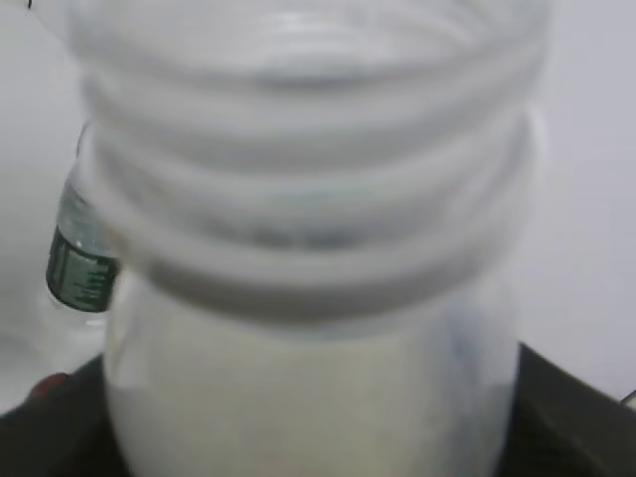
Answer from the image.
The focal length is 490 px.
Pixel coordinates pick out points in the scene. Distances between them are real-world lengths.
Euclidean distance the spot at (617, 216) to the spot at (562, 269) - 1.9in
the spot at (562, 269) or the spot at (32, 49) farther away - the spot at (32, 49)
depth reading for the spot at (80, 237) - 11.2in
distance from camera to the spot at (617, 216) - 12.2in
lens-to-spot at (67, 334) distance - 12.8in
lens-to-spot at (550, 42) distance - 12.5in
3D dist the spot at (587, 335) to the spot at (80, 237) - 13.0in
